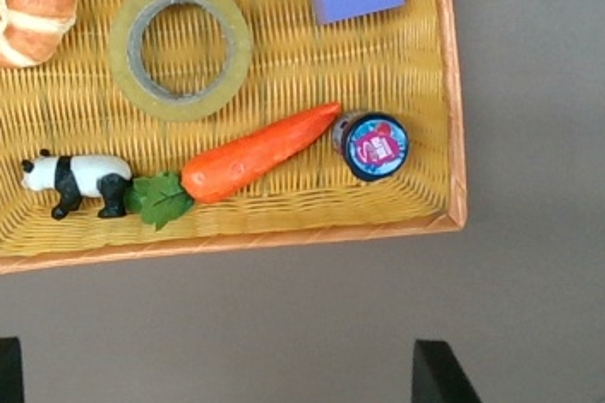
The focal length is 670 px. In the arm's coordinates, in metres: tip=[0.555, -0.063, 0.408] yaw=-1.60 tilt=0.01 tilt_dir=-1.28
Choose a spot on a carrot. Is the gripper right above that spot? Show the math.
Carrot: pixel (225, 168)
Where the gripper would land: (241, 167)
Error right in the image ≈ -0.013 m
Error up in the image ≈ -0.001 m
Image right, in the arm's axes = (cos(yaw), sin(yaw)) = (cos(-1.60), sin(-1.60)) = (-0.029, -1.000)
Image up, in the arm's axes = (-sin(yaw), cos(yaw)) = (1.000, -0.029)
Move = error right * image right + error up * image up = -0.013 * (-0.029, -1.000) + (-0.001) * (1.000, -0.029) = (-0.001, 0.013) m
Target = tip + move = (0.555, -0.063) + (-0.001, 0.013) = (0.554, -0.050) m
Distance to move = sqrt((-0.001)^2 + 0.013^2) = 0.013 m
Lined up (within 0.02 m)? 0.013 < 0.02, so yes
